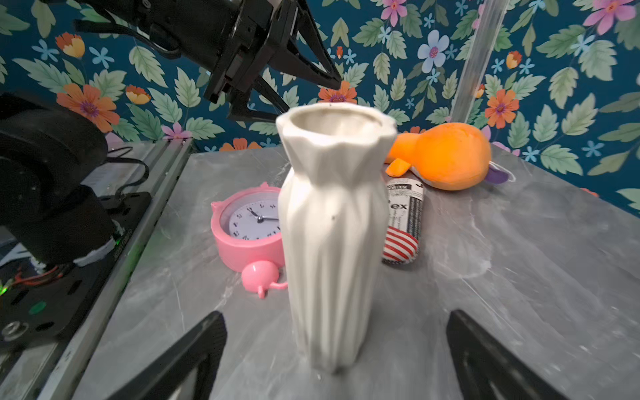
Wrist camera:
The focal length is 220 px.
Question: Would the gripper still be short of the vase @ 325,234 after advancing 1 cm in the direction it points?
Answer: yep

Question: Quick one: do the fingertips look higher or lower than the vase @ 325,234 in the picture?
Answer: lower

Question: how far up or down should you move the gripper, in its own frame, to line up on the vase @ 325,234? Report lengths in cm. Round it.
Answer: up: 3 cm

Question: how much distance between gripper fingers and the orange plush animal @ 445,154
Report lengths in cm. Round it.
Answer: roughly 31 cm

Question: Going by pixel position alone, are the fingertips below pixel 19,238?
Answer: yep

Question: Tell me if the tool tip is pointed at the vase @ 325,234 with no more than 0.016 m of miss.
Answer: nope

